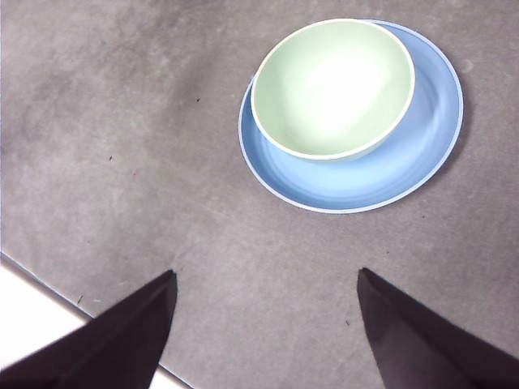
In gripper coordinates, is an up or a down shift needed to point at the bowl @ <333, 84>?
Go up.
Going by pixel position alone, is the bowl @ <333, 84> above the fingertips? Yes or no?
Yes.
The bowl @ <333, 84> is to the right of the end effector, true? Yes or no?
Yes.
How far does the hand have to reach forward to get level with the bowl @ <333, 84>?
I'd say 28.9 centimeters.
